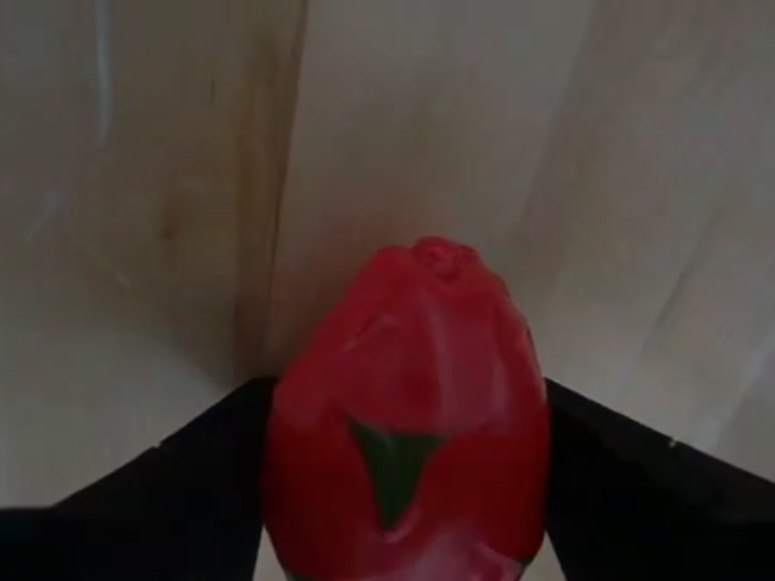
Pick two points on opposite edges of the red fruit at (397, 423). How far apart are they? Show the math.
Actual size: about 4.2 cm
Edges: (267, 423), (549, 423)
Size in pixels = 549 - 267 = 282 px
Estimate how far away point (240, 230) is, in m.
0.087
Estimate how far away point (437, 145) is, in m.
0.089
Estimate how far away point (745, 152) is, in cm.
10.6
